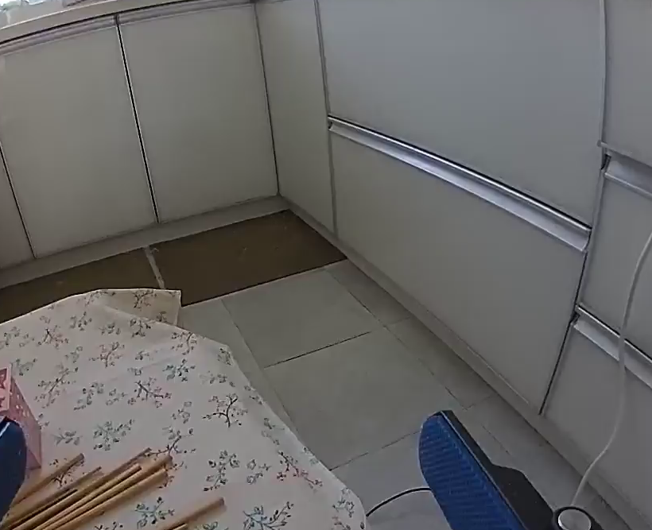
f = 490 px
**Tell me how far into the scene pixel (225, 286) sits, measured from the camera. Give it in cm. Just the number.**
126.4

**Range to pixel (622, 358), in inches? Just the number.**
21.2

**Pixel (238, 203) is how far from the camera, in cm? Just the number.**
154.0

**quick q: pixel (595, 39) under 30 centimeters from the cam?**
no

